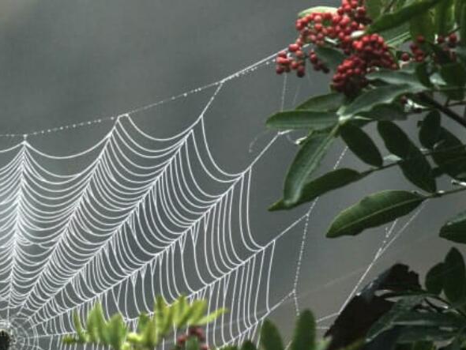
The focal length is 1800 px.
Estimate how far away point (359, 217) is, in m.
1.108
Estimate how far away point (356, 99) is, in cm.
101.2
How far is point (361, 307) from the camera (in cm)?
106.7
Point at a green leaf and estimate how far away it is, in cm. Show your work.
Position in the image: (321, 187)
Opposite edges: (268, 209), (367, 172)
Size in the image = sqrt((367 - 268)^2 + (209 - 172)^2) = 106 px
True size: about 6.3 cm
Depth = focal length * true size / size in the image = 1800 * 6.3 / 106 = 107.0 cm
